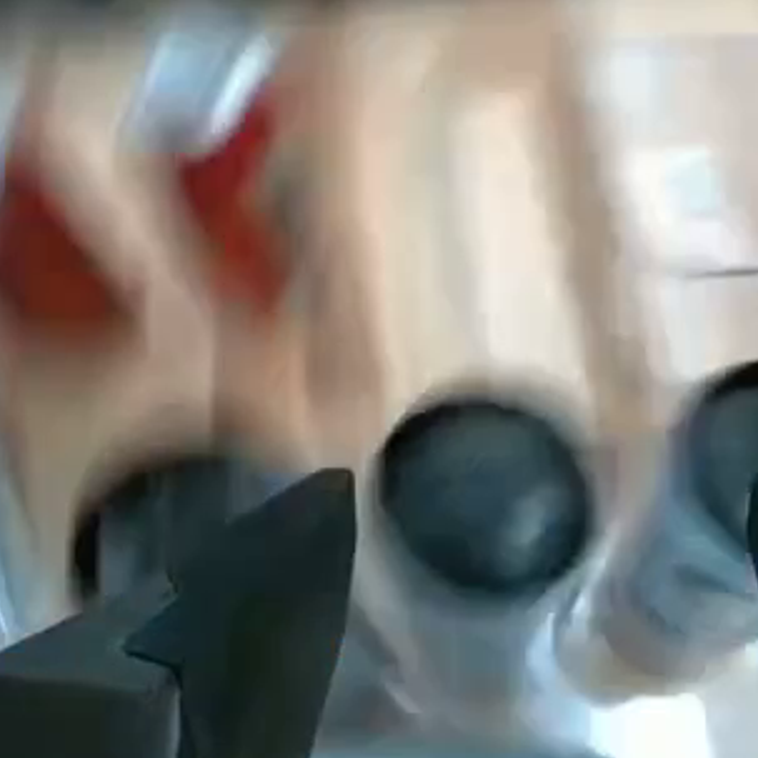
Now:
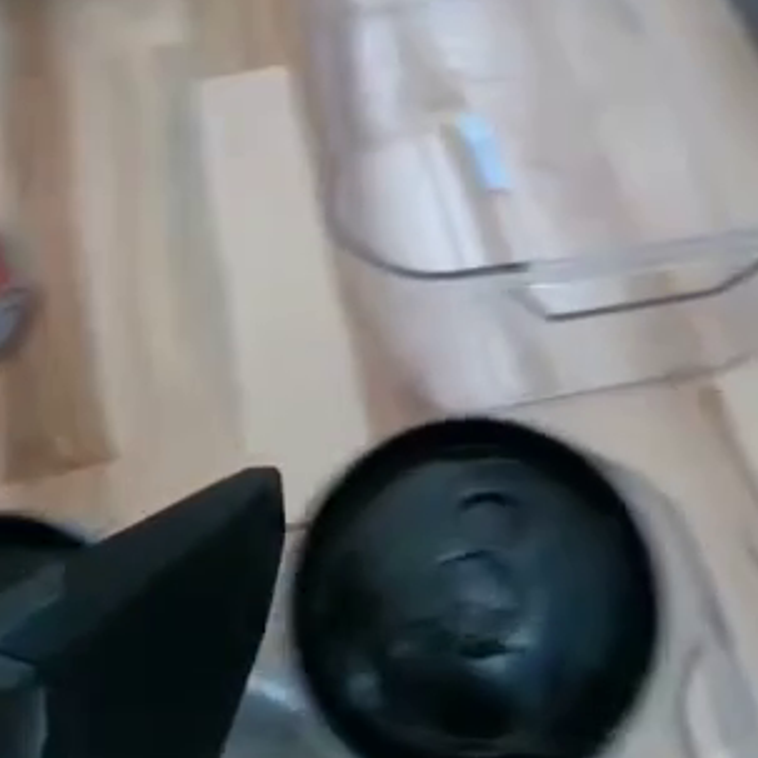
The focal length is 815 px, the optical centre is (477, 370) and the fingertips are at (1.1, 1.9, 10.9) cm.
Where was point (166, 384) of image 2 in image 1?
[427, 324]
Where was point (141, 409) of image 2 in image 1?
[407, 341]
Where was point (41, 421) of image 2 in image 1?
[329, 348]
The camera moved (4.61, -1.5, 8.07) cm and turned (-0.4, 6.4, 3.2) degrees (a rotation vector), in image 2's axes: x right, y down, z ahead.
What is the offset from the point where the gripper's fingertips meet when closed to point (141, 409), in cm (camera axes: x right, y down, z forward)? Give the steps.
Match in image 1: (407, 341)
Lens distortion: small
With the camera's turn undone = (407, 341) rotated by (0.4, -6.4, -3.2) degrees = (312, 341)
Disparity in x = 312 - 141 = 171 px
Pixels from centre = 312 - 477 = -165 px
Depth = (focal length * move right - pixels from centre * move ahead) / disparity = (815 * 4.61 - (-165) * 8.07) / 171 = (3757.15 - (-1331.55)) / 171 = 5088.7 / 171 = 29.8 cm
Right of the camera = (x - centre x) * depth / focal length = (141 - 477) * 29.8 / 815 = -12.3 cm
Down from the camera = (y - centre y) * depth / focal length = (409 - 370) * 29.8 / 815 = 1.4 cm
Offset = (right, down, depth) - fingertips = (-12.3, 1.4, 29.8) - (1.1, 1.9, 10.9) = (-13.4, -0.5, 18.9) cm
Is that point where the fingertips would close? no
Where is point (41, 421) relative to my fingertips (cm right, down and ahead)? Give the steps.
Match in image 1: (329, 348)
Lens distortion: small
With the camera's turn undone = (329, 348) rotated by (0.4, -6.4, -3.2) degrees = (231, 353)
Disparity in x = 231 - 41 = 190 px
Pixels from centre = 231 - 477 = -246 px
Depth = (focal length * move right - pixels from centre * move ahead) / disparity = (815 * 4.61 - (-246) * 8.07) / 190 = (3757.15 - (-1985.22)) / 190 = 5742.37 / 190 = 30.2 cm
Right of the camera: about -16.3 cm
Down from the camera: about 1.9 cm
Offset = (right, down, depth) - fingertips = (-16.3, 1.9, 30.2) - (1.1, 1.9, 10.9) = (-17.4, 0.0, 19.3) cm
Is that point where the fingertips would close? no
